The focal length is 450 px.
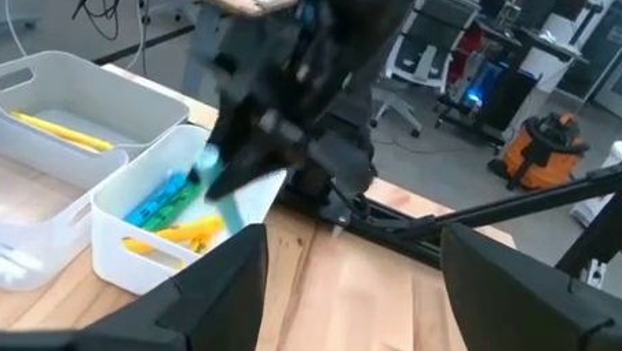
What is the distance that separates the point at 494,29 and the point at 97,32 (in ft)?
9.682

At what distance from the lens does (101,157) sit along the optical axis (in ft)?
1.459

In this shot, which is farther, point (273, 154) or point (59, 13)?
point (59, 13)

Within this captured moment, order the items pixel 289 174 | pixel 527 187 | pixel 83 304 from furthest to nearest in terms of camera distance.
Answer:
pixel 527 187, pixel 289 174, pixel 83 304

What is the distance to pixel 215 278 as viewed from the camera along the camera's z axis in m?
0.076

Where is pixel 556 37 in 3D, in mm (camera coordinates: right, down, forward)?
(1955, -1096, 3483)

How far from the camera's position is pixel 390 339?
0.469 meters

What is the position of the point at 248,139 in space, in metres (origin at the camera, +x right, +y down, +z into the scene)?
(-0.047, -0.027, 0.335)

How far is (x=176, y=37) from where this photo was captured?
3.219 metres

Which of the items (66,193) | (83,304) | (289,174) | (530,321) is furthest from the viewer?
(289,174)

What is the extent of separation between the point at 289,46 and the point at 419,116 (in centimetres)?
365.4

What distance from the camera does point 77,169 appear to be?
461 millimetres

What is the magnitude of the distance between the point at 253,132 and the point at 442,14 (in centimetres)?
317.9

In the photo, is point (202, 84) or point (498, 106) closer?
point (202, 84)

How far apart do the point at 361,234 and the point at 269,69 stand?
0.353 metres

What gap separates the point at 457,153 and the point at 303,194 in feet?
9.976

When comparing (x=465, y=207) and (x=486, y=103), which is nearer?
(x=465, y=207)

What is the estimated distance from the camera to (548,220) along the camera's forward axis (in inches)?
117.49

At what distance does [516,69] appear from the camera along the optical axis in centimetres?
365.7

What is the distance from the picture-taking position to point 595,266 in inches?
21.75

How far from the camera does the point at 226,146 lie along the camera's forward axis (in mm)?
338

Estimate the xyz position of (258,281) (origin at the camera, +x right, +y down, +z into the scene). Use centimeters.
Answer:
(-1.1, 2.2, 9.4)

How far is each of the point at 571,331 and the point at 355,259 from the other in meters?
0.505
